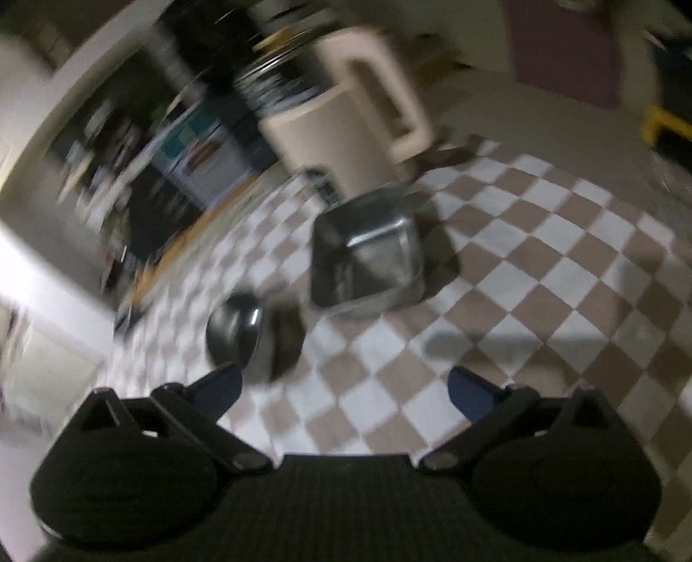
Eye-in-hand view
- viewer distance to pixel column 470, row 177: 0.35m.
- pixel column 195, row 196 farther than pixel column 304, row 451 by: 1.54m.
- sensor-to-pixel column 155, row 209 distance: 1.75m.
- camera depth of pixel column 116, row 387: 0.48m.
